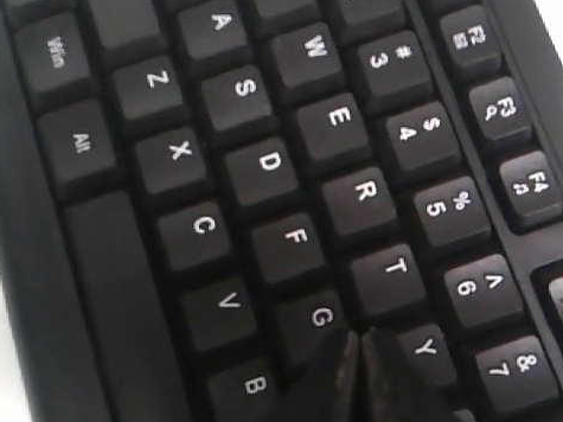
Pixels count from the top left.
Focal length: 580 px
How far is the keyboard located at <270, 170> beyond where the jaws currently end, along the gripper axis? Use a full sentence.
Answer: Only counting the approach direction, the keyboard located at <270, 170> is forward of the fingertip plane by 3.2 cm.
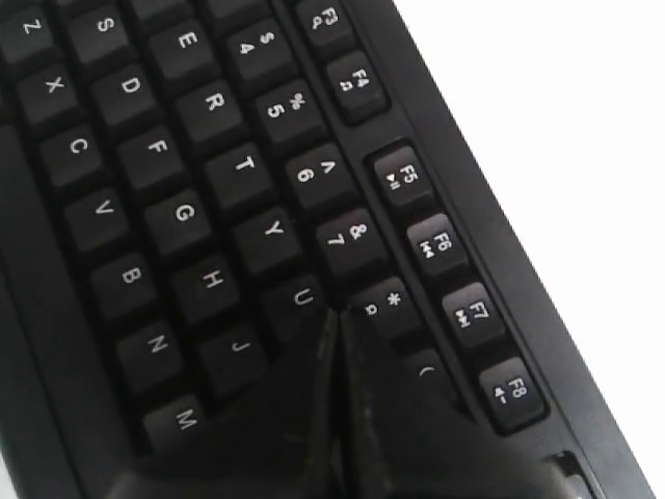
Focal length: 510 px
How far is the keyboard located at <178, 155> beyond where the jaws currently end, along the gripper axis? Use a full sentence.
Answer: Only counting the approach direction, the keyboard located at <178, 155> is forward of the fingertip plane by 3.3 cm.
